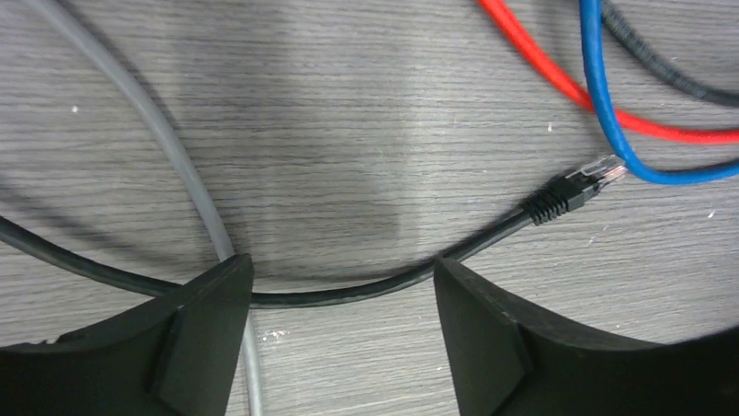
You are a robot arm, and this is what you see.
Only counting the approach direction, the black plug near column 577, row 187 is forward of the fingertip plane by 0.039 meters.
The left-right offset of the black plug near column 577, row 187 with respect to the end effector is 0.104 meters right.
